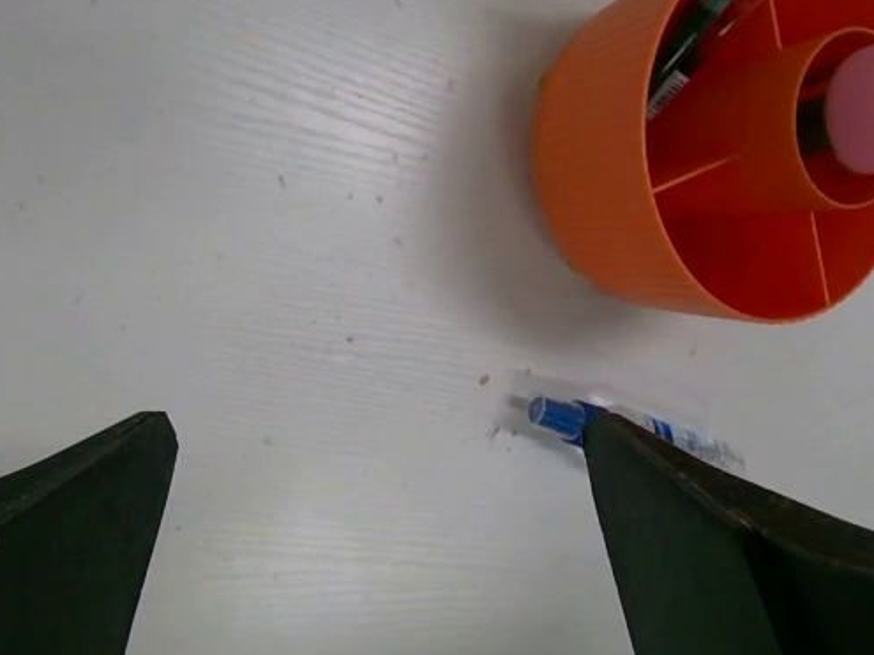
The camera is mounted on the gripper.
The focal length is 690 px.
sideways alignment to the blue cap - right 83 mm
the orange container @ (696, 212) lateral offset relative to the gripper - right 129 mm
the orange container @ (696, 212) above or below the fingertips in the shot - above
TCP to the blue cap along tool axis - 100 mm
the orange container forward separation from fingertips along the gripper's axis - 145 mm
